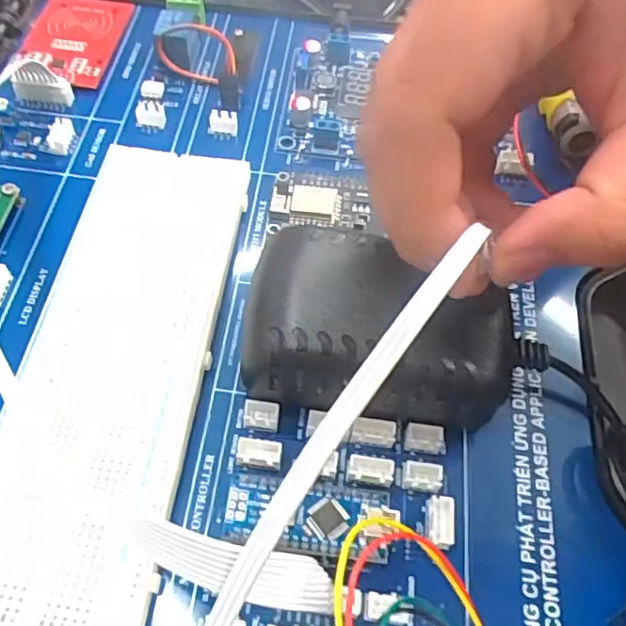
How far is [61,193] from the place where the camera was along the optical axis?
234mm

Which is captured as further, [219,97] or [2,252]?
[219,97]

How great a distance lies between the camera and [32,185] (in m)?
0.233

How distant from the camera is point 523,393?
0.663 ft

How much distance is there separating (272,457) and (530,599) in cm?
8.1

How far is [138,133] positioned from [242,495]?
16.0cm

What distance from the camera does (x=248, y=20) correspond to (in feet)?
0.951

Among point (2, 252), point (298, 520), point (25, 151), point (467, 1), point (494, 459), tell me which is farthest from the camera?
point (25, 151)

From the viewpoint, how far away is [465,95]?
0.427 feet

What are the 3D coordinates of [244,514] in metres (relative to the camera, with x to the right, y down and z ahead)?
(-0.018, 0.054, 0.164)

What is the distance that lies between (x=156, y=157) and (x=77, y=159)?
0.117 ft

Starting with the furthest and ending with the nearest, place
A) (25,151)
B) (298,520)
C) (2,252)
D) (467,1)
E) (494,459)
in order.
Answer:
1. (25,151)
2. (2,252)
3. (494,459)
4. (298,520)
5. (467,1)

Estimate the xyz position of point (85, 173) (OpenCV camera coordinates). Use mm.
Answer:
(-90, -55, 239)

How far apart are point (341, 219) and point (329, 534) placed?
0.107 m

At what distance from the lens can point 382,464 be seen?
18.1 centimetres

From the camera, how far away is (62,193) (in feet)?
0.766

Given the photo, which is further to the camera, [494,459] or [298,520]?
[494,459]

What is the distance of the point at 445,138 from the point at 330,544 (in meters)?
0.105

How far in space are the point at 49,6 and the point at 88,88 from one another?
61 mm

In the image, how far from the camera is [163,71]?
26.9cm

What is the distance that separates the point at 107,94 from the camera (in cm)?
26.1

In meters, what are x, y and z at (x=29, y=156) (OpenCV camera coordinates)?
(-0.113, -0.062, 0.241)
